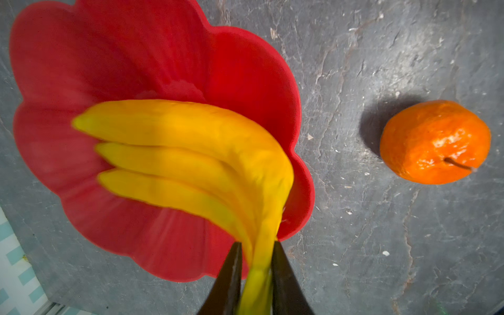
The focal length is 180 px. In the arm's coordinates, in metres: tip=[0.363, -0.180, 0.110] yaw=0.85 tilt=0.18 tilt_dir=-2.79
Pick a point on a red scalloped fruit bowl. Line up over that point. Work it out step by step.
Red scalloped fruit bowl: pixel (93, 51)
Going straight down, the gripper lands at: (268, 166)
Error right in the image: about -0.135 m
Error up in the image: about 0.099 m
Image right, in the arm's axes = (cos(yaw), sin(yaw)) = (cos(0.85), sin(0.85)) = (0.660, 0.751)
Image up, in the arm's axes = (-sin(yaw), cos(yaw)) = (-0.751, 0.660)
Move = error right * image right + error up * image up = -0.135 * (0.660, 0.751) + 0.099 * (-0.751, 0.660) = (-0.163, -0.036) m
New position = tip + move = (0.363, -0.180) + (-0.163, -0.036) = (0.200, -0.216) m
Distance to move = sqrt((-0.163)^2 + (-0.036)^2) = 0.167 m
Lined up already (within 0.02 m)? 0.167 >= 0.02, so no
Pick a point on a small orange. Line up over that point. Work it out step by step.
Small orange: pixel (434, 142)
Going straight down, the gripper lands at: (268, 166)
Error right in the image: about 0.113 m
Error up in the image: about 0.044 m
Image right, in the arm's axes = (cos(yaw), sin(yaw)) = (cos(0.85), sin(0.85)) = (0.660, 0.751)
Image up, in the arm's axes = (-sin(yaw), cos(yaw)) = (-0.751, 0.660)
Move = error right * image right + error up * image up = 0.113 * (0.660, 0.751) + 0.044 * (-0.751, 0.660) = (0.042, 0.114) m
New position = tip + move = (0.363, -0.180) + (0.042, 0.114) = (0.405, -0.066) m
Distance to move = sqrt(0.042^2 + 0.114^2) = 0.121 m
Lined up already (within 0.02 m)? 0.121 >= 0.02, so no
